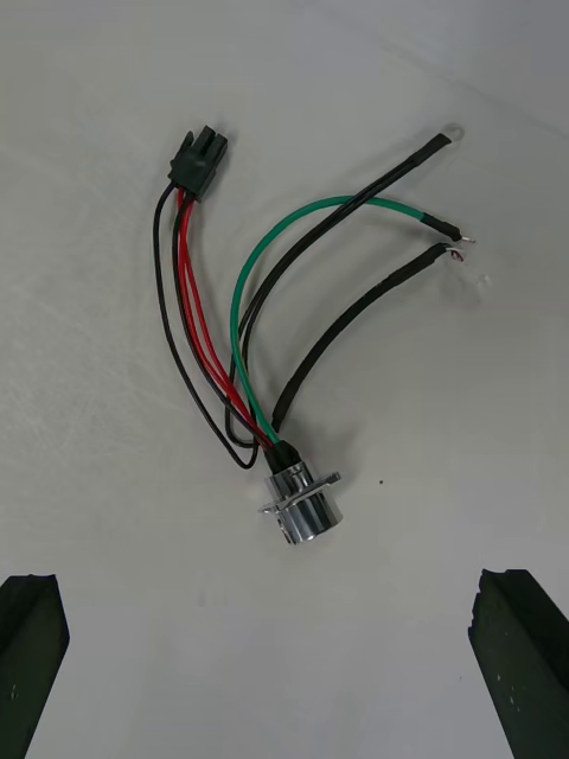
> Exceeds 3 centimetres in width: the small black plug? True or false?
False
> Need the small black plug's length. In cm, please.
2.4
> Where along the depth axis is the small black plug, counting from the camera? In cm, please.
17.0
